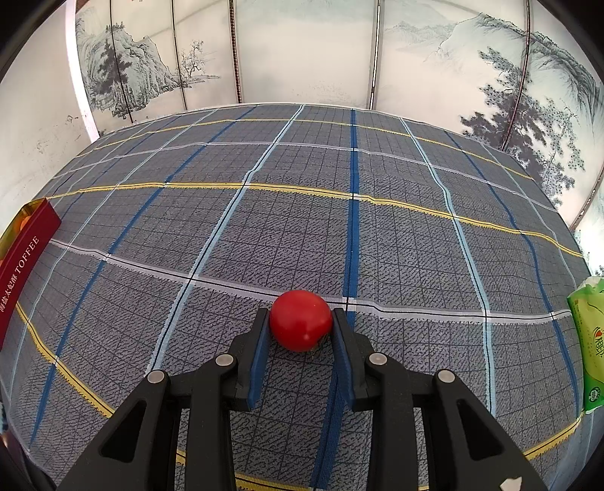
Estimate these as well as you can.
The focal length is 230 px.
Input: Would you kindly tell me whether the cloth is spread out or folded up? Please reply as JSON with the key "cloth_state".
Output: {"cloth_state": "spread out"}
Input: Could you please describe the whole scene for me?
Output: A black two-fingered gripper is at a round, shiny red object above a grey cloth with blue, white and yellow lines. Part of a dark red box marked "TOFFEE" is at the left edge, and part of a green package is at the right. Behind the cloth are pale panels painted with trees and rocky hills.
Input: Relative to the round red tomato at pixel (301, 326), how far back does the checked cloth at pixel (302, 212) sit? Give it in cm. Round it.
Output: Looks like 8 cm.
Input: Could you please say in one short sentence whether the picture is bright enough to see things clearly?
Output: Yes, the picture is well lit and things are easy to see.
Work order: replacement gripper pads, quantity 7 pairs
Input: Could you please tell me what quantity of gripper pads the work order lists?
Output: 7 pairs
